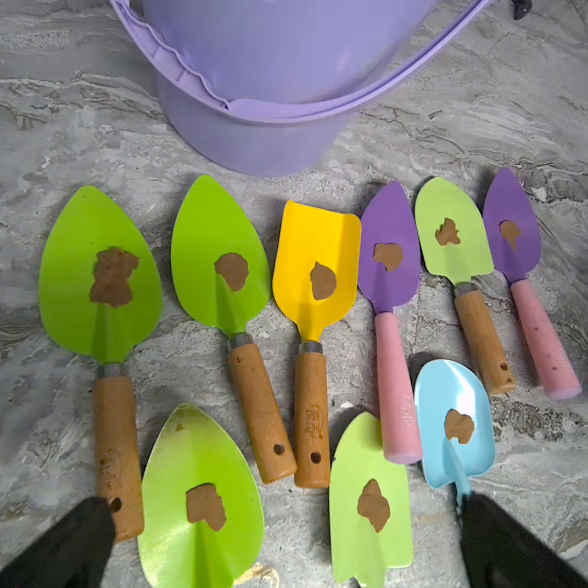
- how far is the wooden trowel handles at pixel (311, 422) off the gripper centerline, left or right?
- 1.3 centimeters to the right
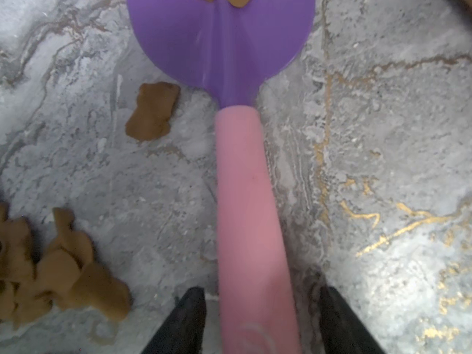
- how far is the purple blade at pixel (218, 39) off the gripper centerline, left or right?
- 1.8 centimeters to the left
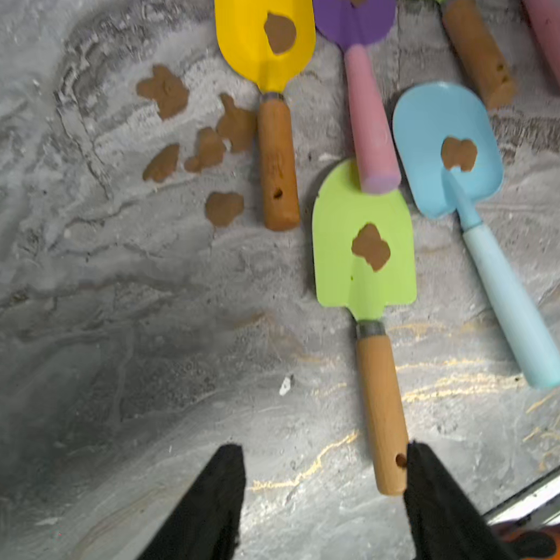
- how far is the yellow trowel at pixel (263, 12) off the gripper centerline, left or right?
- 4.7 centimeters to the left
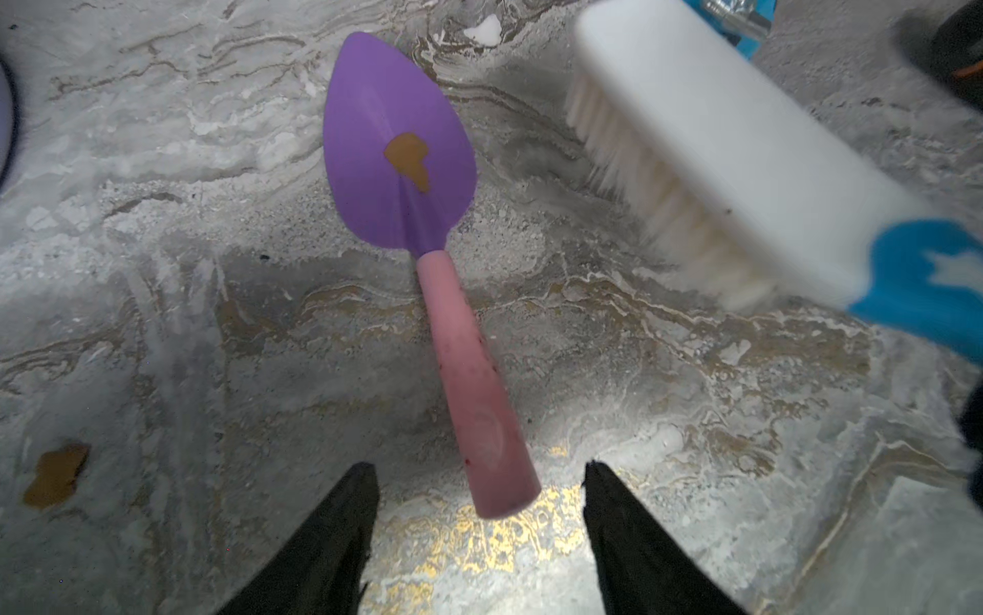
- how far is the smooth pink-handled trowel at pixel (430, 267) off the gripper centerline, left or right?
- 2.4 centimeters to the left
